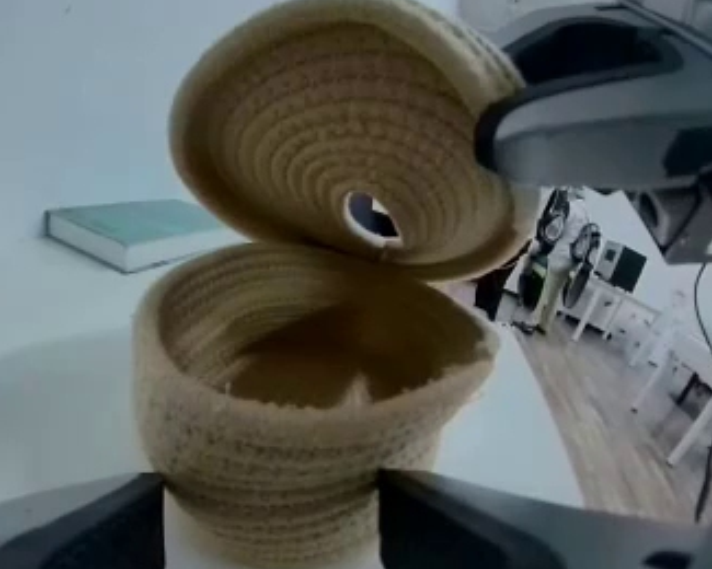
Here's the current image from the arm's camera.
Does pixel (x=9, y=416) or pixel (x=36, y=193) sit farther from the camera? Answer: Pixel (x=36, y=193)
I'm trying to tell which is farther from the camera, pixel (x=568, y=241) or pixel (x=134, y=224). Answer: Pixel (x=568, y=241)
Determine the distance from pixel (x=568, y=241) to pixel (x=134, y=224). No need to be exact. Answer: 319 centimetres
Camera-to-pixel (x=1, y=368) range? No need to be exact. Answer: 12 centimetres
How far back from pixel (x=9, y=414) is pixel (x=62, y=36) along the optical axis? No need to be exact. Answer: 13 centimetres
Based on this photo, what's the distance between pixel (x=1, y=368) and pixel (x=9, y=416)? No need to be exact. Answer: 5 centimetres
